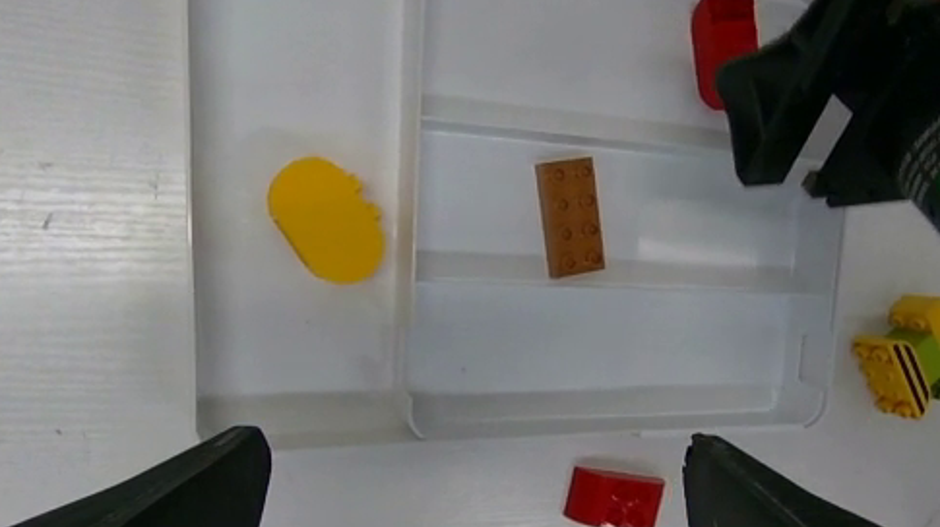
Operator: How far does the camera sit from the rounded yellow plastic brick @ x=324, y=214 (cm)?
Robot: 35.7 centimeters
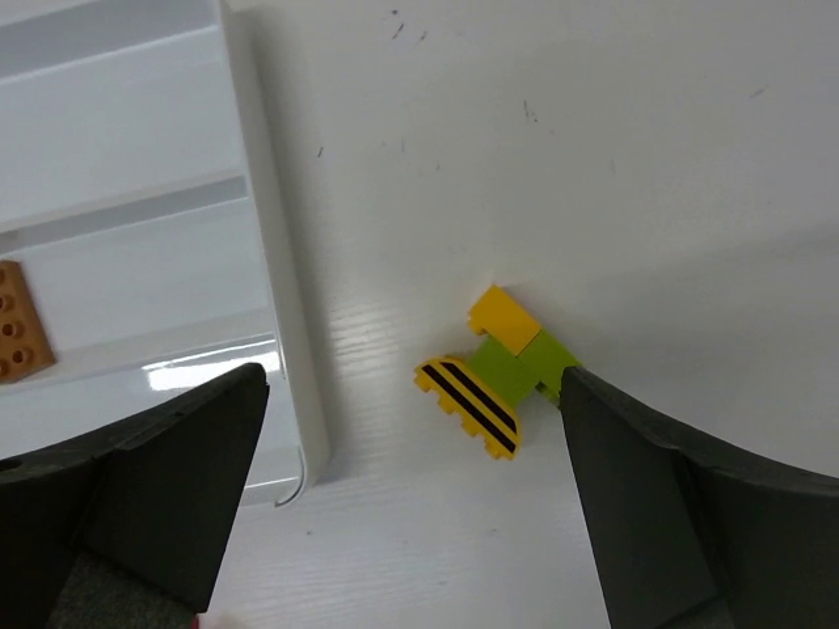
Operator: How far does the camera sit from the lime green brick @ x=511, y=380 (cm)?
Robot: 24.3 centimeters
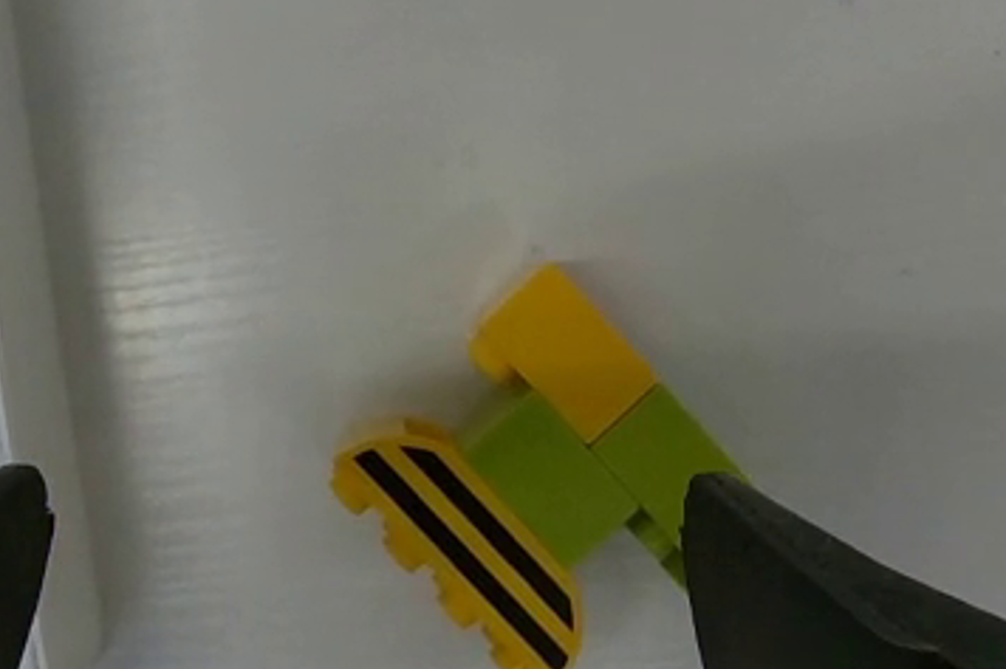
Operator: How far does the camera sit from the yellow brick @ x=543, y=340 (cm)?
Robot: 21.3 centimeters
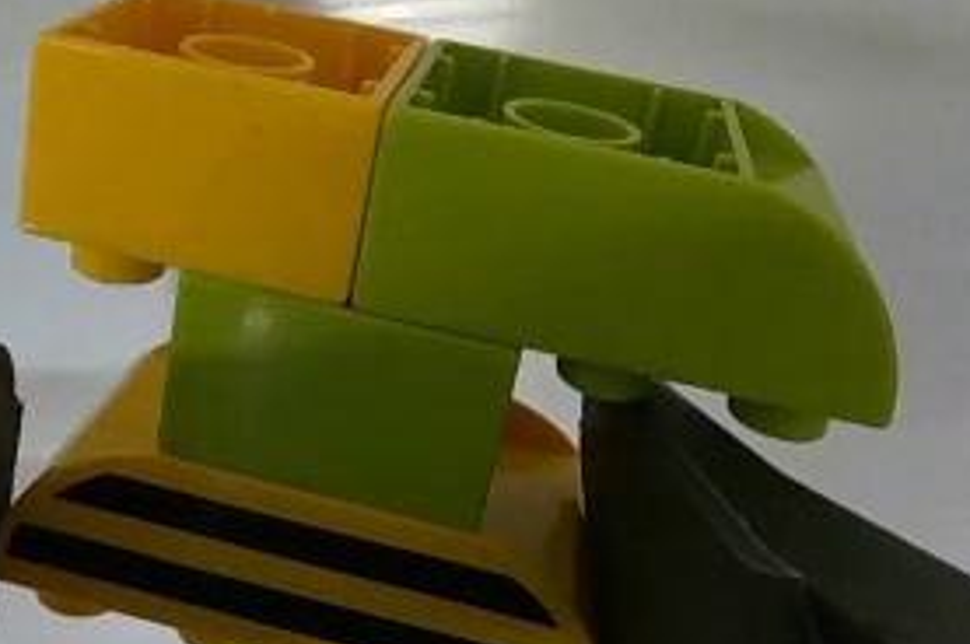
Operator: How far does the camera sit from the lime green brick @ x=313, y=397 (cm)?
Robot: 12.6 centimeters
